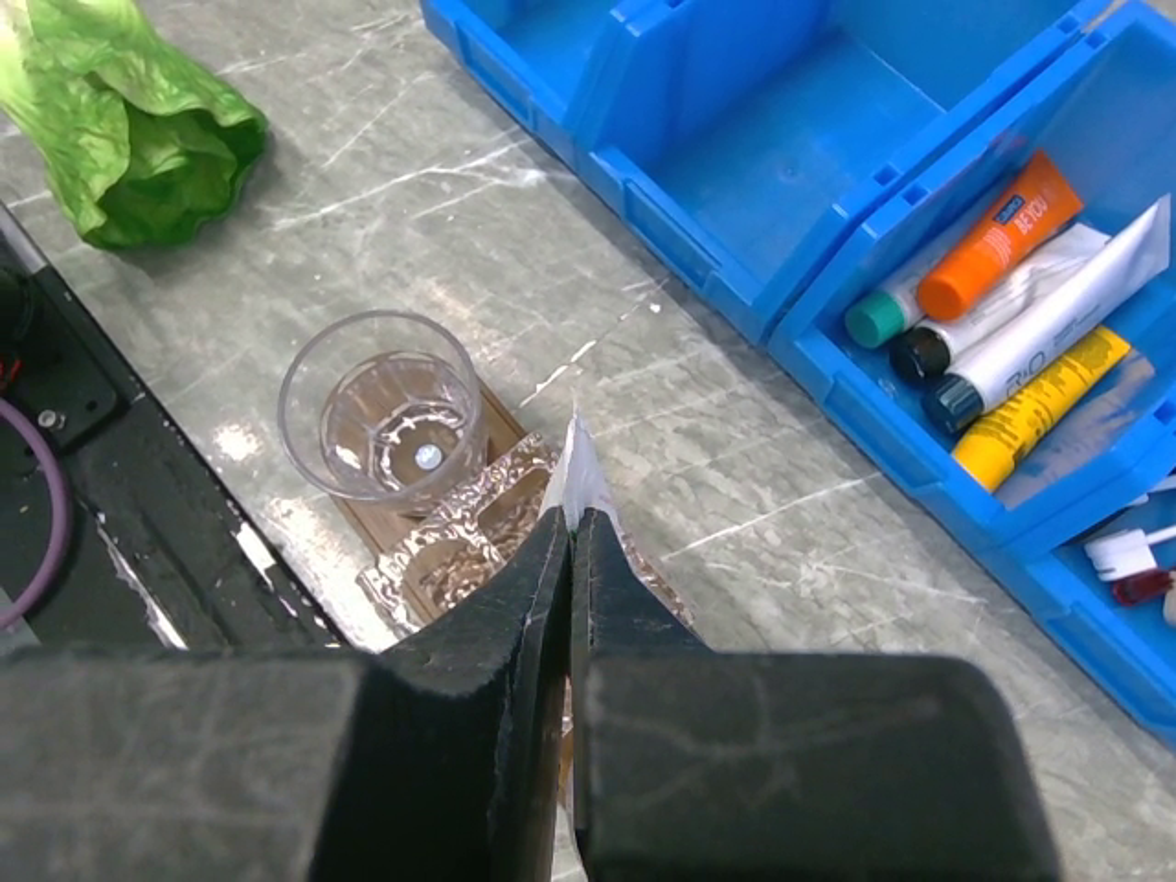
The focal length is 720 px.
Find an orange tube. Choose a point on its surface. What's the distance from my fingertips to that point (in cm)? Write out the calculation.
Where the fingertips would meet: at (575, 526), depth ≈ 14.9 cm
Orange tube: at (1039, 203), depth ≈ 41.7 cm
Forward = object depth − fingertip depth = 41.7 − 14.9 = 26.8 cm
Right of the fingertips ≈ 26.0 cm
Down from the fingertips ≈ -15.5 cm
Straight-line distance = √(forward² + right² + down²) = √(26.8² + 26.0² + (-15.5)²) = 40.4 cm
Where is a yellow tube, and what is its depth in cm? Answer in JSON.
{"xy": [1002, 440], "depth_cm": 37.9}
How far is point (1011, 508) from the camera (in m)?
0.366
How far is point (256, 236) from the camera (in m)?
0.454
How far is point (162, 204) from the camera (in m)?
0.425
